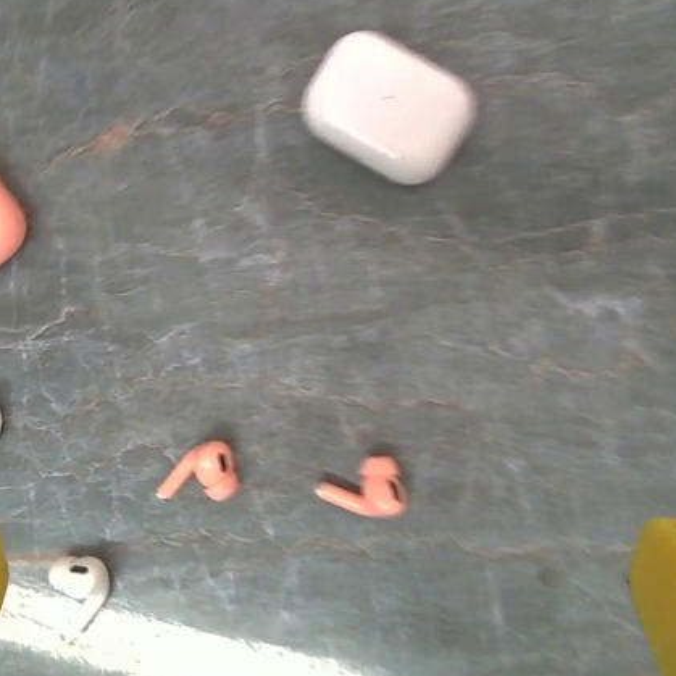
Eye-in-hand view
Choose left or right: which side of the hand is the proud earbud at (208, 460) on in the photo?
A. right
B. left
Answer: B.
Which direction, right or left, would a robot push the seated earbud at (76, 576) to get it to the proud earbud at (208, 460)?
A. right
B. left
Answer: A.
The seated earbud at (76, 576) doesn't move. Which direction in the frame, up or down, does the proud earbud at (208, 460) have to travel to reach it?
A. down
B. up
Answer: A.
